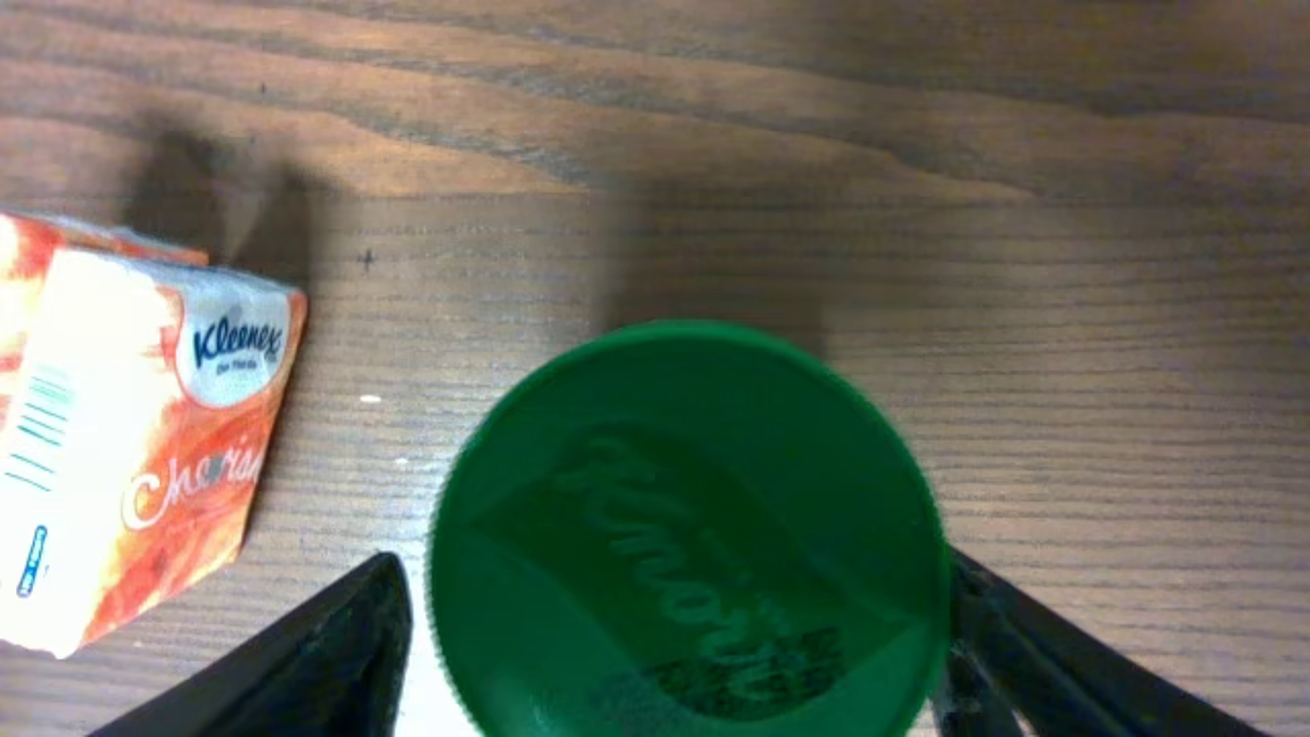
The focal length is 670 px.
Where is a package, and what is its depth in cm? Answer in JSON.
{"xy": [160, 338], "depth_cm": 12.1}
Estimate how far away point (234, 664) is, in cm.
6.5
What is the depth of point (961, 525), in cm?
16.2
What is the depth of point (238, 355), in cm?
14.2
